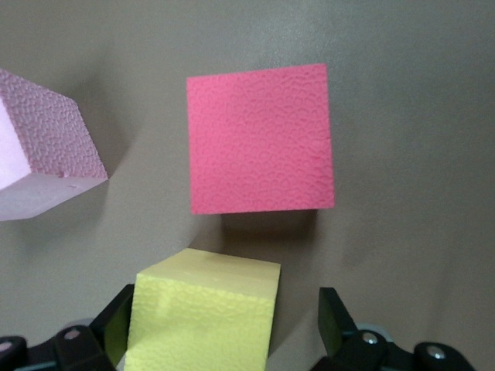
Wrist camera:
Horizontally, the purple block at <50, 162> is offset from the gripper to the left.
From the hand camera's perspective, the purple block at <50, 162> is offset from the gripper centerline by 7.6 cm up.
I need to move sideways to line up with the yellow foam cube, and the move is 0.8 cm to the left.
